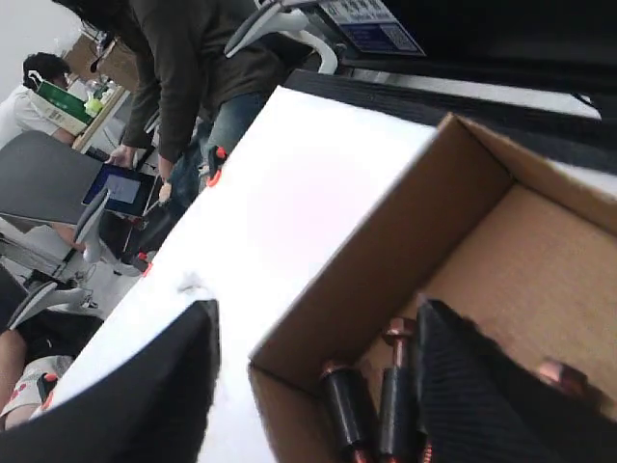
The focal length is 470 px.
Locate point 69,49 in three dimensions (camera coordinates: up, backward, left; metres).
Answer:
(0.864, -2.562, 1.290)

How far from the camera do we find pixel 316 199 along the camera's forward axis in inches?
15.75

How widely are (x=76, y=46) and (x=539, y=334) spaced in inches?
111.53

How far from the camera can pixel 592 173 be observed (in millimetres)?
226

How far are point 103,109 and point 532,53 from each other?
2.336 meters

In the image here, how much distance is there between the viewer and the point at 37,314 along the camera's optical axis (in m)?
1.627

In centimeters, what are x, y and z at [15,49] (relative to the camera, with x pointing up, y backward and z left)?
(88.0, -260.6, 161.0)

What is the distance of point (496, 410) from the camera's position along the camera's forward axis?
6.5 centimetres

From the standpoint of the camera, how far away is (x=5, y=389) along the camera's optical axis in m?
1.379

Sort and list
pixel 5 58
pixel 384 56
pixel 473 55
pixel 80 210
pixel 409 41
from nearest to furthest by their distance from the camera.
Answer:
pixel 473 55, pixel 409 41, pixel 384 56, pixel 80 210, pixel 5 58

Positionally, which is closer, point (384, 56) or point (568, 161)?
point (568, 161)

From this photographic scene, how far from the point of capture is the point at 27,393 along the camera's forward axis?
132.4cm

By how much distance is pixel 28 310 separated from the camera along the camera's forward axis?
1.563 meters

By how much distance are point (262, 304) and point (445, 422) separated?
302mm

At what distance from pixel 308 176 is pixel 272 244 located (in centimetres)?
7.3

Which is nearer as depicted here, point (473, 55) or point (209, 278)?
point (473, 55)

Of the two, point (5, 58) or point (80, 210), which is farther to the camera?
point (5, 58)

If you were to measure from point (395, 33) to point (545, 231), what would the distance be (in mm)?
244

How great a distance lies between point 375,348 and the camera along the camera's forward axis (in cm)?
26.0

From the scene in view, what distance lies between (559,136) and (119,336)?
501mm

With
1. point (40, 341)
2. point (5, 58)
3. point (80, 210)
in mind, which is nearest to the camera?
point (40, 341)

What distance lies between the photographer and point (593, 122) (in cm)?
25.2

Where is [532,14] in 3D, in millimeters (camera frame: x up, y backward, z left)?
(111, -270, -126)
